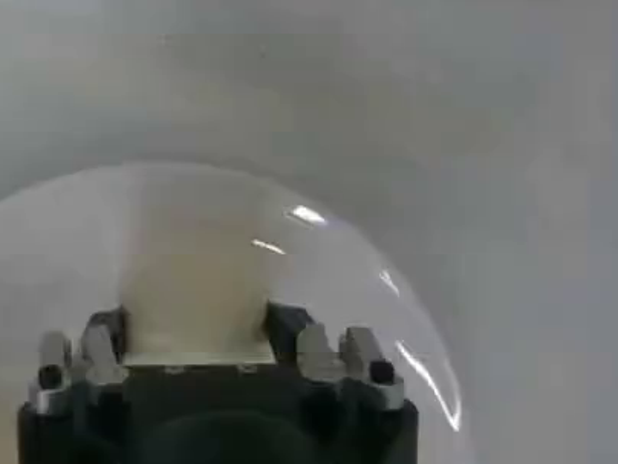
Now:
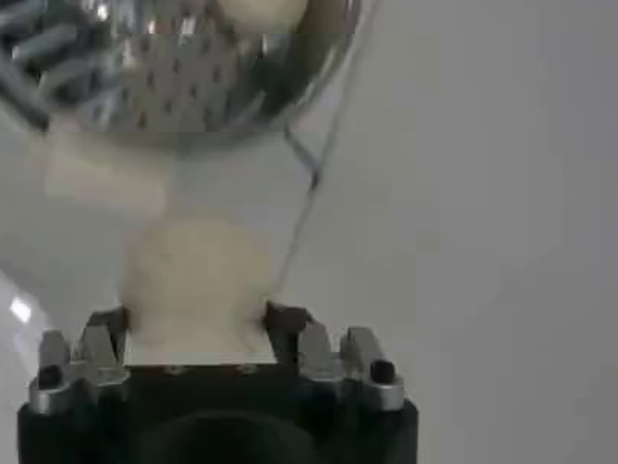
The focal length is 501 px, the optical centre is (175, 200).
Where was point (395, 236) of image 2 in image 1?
out of view
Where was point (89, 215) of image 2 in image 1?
[399, 69]
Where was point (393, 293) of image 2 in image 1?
out of view
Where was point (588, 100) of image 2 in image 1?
out of view
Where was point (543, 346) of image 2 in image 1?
out of view
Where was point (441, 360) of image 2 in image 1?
out of view
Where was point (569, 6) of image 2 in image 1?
out of view
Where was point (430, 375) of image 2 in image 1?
out of view
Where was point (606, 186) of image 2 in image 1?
out of view
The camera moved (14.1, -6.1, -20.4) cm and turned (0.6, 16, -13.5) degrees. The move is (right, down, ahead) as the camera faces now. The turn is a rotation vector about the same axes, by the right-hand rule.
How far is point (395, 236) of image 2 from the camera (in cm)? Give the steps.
Match in image 1: out of view, so can't triangulate
Depth by eye ≈ 65.2 cm
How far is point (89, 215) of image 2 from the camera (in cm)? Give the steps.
Match in image 1: (399, 69)
Lens distortion: small
Without the rotation = (399, 69) rotated by (-0.6, -16, 13.5) degrees = (268, 121)
Shift in x = 268 - 89 = 179 px
Pixels from centre = 268 - 175 = 93 px
Depth = (focal length * move right - pixels from centre * move ahead) / shift = (501 * 14.1 - 93 * (-20.4)) / 179 = (7064.1 - (-1897.2)) / 179 = 8961.3 / 179 = 50.1 cm
